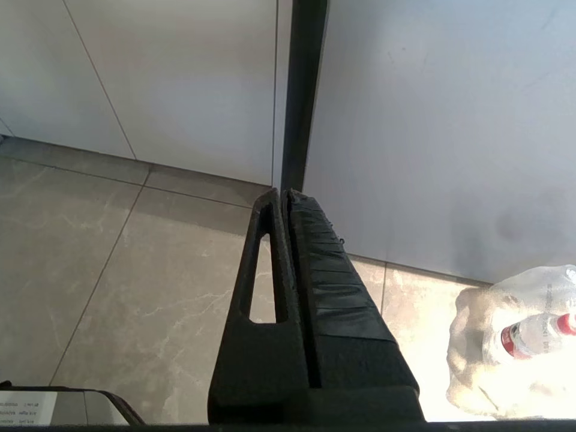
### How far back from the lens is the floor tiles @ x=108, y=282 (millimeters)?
The floor tiles @ x=108, y=282 is at a depth of 790 millimeters.

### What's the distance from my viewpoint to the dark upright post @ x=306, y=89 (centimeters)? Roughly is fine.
The estimated depth of the dark upright post @ x=306, y=89 from the camera is 47 centimeters.

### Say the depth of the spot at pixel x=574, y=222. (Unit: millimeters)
The estimated depth of the spot at pixel x=574, y=222 from the camera is 585 millimeters.

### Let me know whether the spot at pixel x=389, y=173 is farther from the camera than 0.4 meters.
yes

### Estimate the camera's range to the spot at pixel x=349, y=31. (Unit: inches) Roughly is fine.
Looking through the camera, the spot at pixel x=349, y=31 is about 16 inches away.

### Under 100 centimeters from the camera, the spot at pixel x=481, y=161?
yes

